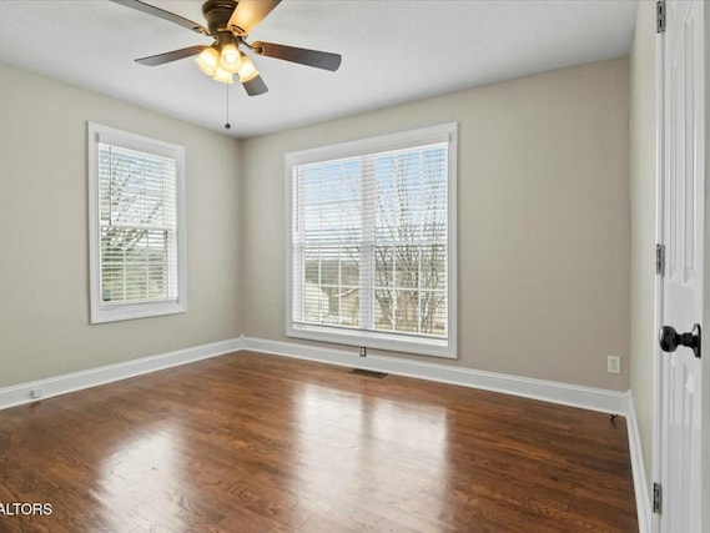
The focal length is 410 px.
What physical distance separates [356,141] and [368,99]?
20.4 inches

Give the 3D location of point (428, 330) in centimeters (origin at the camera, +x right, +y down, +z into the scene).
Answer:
(71, 62, 408)

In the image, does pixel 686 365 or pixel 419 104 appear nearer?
pixel 686 365

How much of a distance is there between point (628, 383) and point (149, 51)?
434 cm

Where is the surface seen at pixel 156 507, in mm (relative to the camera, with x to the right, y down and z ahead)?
(-941, 1141, 1922)

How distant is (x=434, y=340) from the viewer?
13.2 ft

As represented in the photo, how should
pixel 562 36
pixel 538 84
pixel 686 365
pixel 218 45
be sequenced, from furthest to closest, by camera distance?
pixel 538 84 → pixel 562 36 → pixel 218 45 → pixel 686 365

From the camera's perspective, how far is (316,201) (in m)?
4.79

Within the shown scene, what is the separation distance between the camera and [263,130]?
4935 mm

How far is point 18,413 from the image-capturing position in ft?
9.96

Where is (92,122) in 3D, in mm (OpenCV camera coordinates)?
(-2420, -1324, 3720)

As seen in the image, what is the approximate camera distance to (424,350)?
13.2 ft

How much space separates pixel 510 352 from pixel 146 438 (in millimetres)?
2902

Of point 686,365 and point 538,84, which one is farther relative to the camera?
point 538,84

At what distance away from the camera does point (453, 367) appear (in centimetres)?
389

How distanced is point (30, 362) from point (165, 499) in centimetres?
225

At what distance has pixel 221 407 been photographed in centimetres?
323

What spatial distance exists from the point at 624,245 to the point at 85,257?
4526mm

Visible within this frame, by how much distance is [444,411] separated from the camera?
3.19 m

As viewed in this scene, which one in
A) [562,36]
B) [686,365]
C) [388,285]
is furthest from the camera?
[388,285]

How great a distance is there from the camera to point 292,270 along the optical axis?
4949 mm

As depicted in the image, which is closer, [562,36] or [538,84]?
[562,36]

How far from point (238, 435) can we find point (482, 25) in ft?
10.3
